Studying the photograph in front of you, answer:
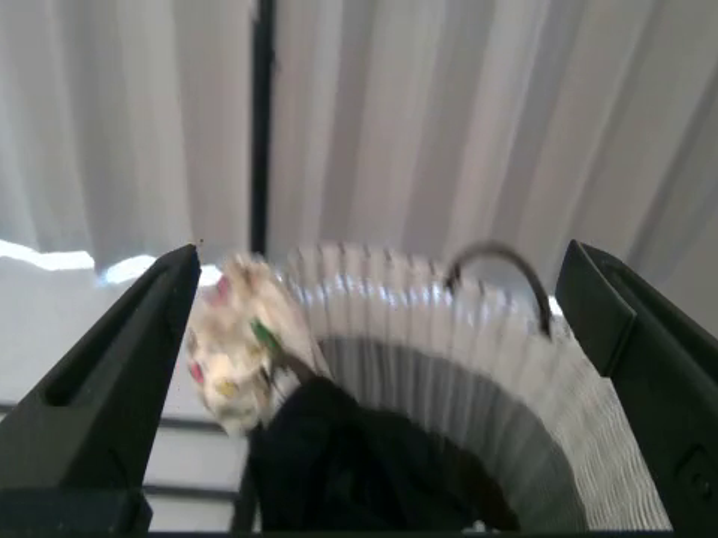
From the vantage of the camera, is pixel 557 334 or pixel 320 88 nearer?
pixel 557 334

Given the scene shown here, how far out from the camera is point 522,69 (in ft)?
3.500

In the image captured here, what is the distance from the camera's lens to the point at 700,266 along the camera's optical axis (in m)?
1.147

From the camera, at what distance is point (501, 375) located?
66.2cm

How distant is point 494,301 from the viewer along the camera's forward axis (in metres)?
0.623

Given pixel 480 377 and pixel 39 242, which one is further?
pixel 39 242

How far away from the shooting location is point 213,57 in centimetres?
104.4

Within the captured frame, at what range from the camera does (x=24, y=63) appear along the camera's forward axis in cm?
104.1

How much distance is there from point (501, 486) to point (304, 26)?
3.091ft

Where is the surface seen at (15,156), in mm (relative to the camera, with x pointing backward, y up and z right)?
(-1153, 279, -847)

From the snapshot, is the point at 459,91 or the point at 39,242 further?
the point at 39,242

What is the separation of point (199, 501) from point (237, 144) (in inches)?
30.53

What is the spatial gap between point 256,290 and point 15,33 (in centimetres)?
100.3

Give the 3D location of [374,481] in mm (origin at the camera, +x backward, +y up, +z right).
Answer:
(-358, -158, 11)

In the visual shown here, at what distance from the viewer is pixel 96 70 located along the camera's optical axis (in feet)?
3.467

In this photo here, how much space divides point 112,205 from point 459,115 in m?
0.897

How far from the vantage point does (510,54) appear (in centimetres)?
105.0

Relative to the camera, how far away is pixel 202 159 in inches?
46.10

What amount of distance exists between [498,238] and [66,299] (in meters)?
1.110

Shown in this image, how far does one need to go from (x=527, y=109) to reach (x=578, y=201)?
285 mm

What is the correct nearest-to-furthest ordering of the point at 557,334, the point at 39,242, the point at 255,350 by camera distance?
the point at 255,350, the point at 557,334, the point at 39,242

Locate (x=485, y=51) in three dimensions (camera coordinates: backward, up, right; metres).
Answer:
(-1.050, 0.471, 0.273)

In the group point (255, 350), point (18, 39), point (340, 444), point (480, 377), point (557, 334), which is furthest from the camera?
point (18, 39)
